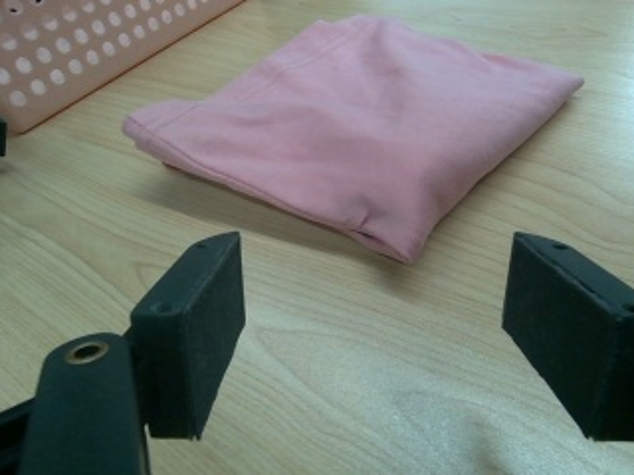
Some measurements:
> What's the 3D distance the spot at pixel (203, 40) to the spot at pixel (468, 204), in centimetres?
28.9 centimetres
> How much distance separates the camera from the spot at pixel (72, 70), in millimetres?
314 millimetres
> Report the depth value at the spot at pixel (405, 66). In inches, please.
8.8 inches
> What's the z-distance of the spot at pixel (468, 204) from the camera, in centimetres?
18.8 centimetres
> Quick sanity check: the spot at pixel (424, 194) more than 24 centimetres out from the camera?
no
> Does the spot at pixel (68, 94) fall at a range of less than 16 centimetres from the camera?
no
